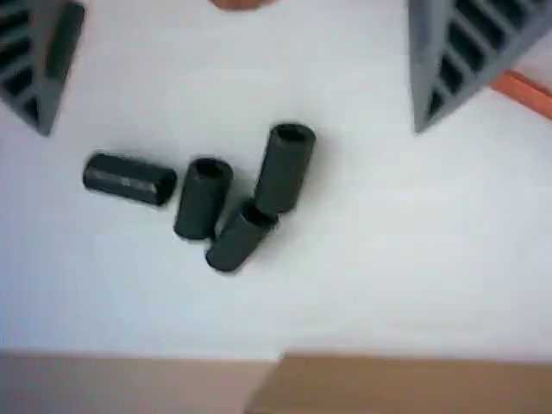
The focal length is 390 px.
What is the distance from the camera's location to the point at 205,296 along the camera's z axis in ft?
0.845

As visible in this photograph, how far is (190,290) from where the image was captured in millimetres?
257

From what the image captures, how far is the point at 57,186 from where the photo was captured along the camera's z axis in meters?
0.245

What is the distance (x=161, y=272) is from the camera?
0.255 m

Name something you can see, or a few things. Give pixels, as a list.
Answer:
- bolts [285, 172]

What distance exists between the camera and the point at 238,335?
0.843ft
